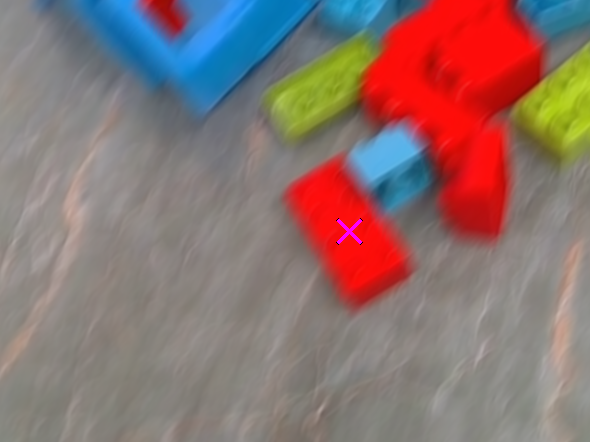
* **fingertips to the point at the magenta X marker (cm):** 22.1
